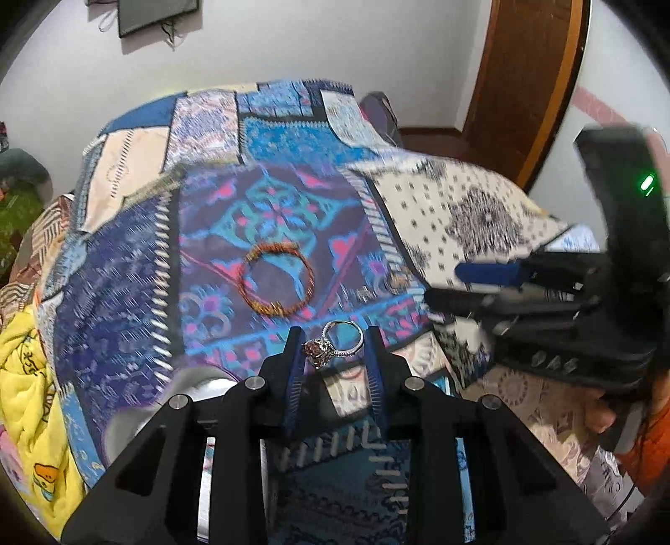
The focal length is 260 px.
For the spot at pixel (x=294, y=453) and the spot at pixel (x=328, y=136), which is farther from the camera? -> the spot at pixel (x=328, y=136)
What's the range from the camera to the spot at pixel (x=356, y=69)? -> 118.1 cm
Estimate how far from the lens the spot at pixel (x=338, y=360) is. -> 16.4 cm
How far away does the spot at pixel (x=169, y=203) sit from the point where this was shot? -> 21.0 cm
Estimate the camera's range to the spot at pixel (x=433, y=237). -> 24.7 cm
